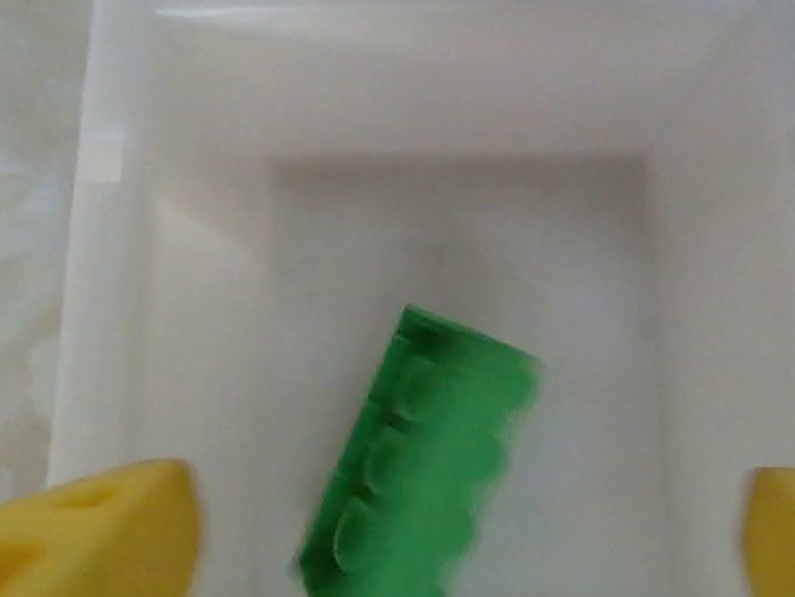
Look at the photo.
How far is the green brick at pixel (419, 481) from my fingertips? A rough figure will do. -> 6 cm
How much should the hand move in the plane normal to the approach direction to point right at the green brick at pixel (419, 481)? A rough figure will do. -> 1 cm to the left and 4 cm down
